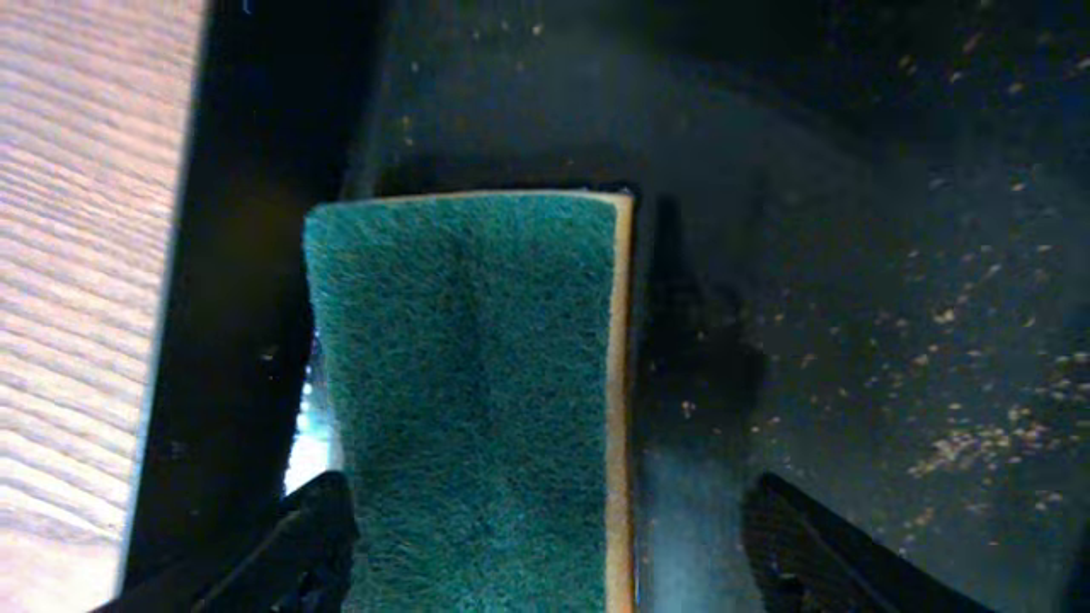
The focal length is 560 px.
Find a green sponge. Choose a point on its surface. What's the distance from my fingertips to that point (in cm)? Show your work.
Where the fingertips would meet: pixel (543, 503), depth ≈ 9.5 cm
Green sponge: pixel (470, 281), depth ≈ 9.8 cm
Forward = object depth - fingertip depth = 9.8 - 9.5 = 0.3 cm
Right of the fingertips ≈ -1.3 cm
Down from the fingertips ≈ -3.8 cm
Total distance = √(forward² + right² + down²) = √(0.3² + (-1.3)² + (-3.8)²) = 4.0 cm
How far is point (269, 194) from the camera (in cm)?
9.9
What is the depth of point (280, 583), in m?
0.07
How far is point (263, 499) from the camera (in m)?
0.12
